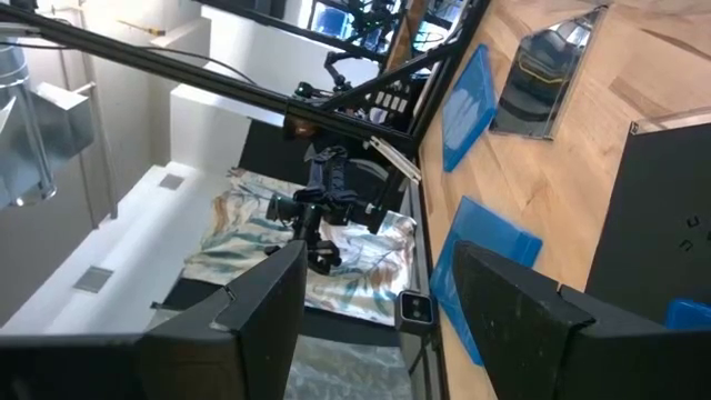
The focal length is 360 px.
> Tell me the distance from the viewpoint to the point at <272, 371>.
7.2 cm
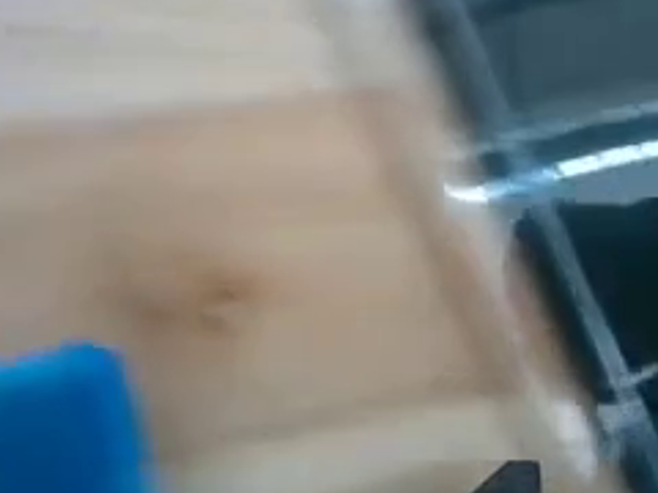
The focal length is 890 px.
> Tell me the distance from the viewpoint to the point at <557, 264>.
13.3 cm
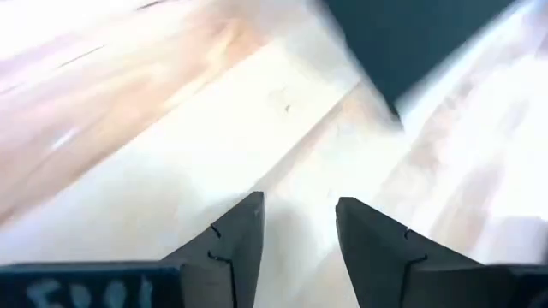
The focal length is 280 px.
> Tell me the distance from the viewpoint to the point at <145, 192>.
10.8 cm
